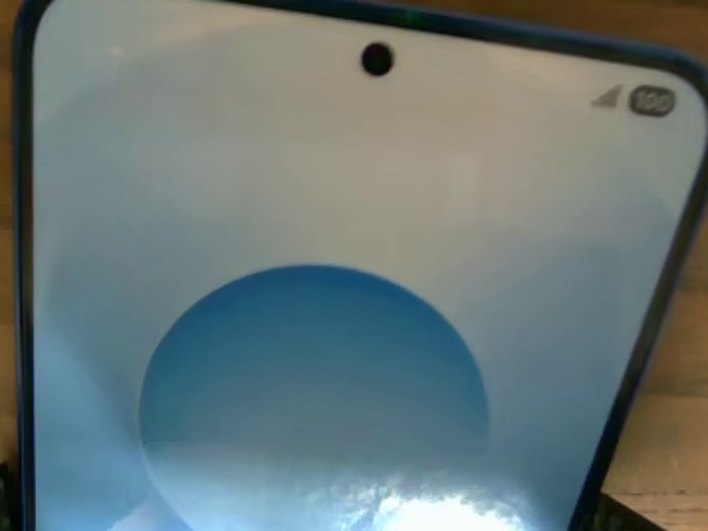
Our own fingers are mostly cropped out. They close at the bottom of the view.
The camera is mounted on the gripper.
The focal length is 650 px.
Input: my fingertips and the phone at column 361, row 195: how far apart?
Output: 5.2 centimetres, roughly.
